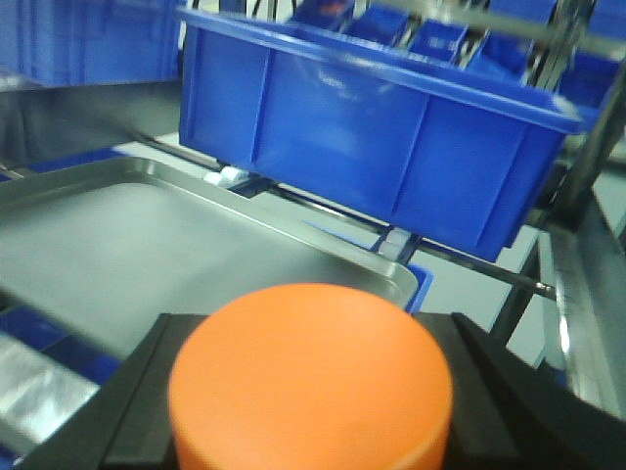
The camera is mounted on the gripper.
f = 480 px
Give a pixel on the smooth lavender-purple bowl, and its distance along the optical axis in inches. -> I can't find the smooth lavender-purple bowl in this picture.
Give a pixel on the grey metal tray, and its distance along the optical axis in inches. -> 117,245, 16 in
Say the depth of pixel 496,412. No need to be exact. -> Roughly 3 in
